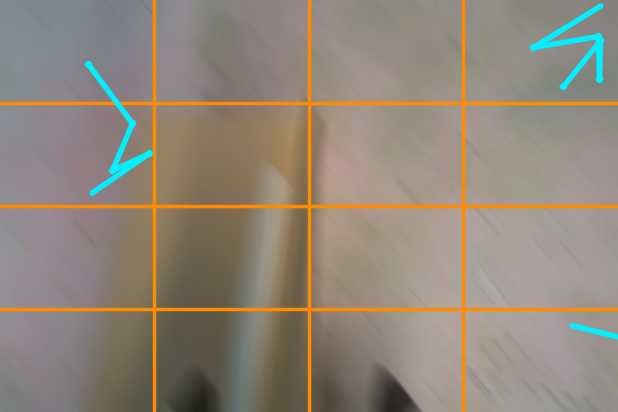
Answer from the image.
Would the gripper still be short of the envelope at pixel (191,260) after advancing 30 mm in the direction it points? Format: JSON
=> {"estimate": true}
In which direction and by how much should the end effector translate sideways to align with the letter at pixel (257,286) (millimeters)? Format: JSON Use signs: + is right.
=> {"right_mm": -15}
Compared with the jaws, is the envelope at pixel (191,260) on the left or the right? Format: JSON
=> {"estimate": "left"}
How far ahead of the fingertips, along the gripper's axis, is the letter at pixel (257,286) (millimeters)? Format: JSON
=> {"estimate_mm": 63}
